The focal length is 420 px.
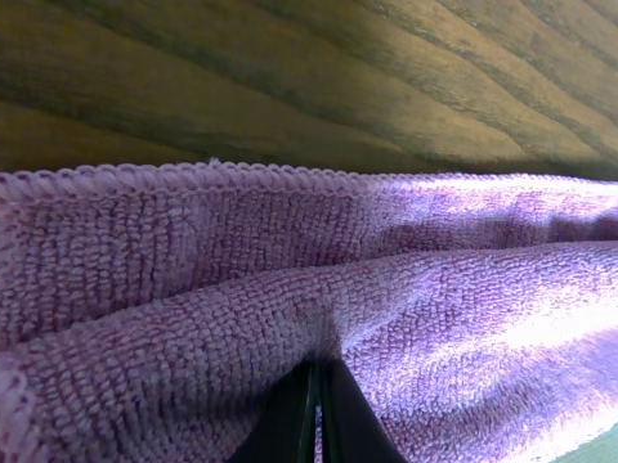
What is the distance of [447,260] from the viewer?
10.1 centimetres

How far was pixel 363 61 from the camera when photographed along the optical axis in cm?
9.1

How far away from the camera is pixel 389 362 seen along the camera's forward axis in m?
0.097

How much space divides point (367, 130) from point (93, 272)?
0.208 ft

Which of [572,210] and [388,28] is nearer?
[388,28]

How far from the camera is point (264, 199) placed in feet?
0.266

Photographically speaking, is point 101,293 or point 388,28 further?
point 388,28

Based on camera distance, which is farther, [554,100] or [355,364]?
[554,100]

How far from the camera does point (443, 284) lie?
0.100m

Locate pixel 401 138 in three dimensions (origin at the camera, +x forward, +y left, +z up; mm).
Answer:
(101, -22, 23)

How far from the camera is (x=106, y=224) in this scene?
0.219ft

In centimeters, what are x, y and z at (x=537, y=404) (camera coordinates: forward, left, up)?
(12.5, -7.0, -5.3)

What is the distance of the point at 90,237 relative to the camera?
0.216 feet

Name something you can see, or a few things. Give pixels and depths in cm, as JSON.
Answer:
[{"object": "soft lilac cloth", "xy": [285, 283], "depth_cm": 8.0}]

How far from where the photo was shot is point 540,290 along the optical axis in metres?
0.117

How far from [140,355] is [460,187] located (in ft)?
0.275

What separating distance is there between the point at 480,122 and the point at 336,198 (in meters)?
0.054

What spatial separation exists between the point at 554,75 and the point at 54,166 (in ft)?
0.447
